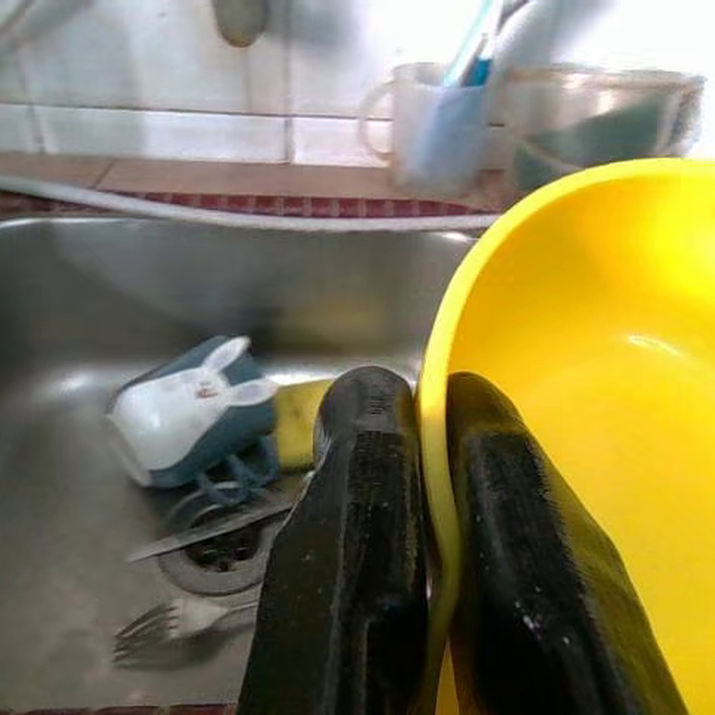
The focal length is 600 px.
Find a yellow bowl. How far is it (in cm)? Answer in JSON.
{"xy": [654, 304], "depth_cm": 14.0}
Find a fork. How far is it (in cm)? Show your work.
Location: (180, 618)
Opposite edges: (170, 601), (188, 638)
Span in pixels = sqrt((188 - 170)^2 + (638 - 601)^2) = 41 px
True span: about 2.5 cm
Depth = focal length * true span / span in pixels = 600 * 2.5 / 41 = 36.6 cm
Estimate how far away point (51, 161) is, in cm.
44.9
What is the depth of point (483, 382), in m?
0.090
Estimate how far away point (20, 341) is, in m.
0.425
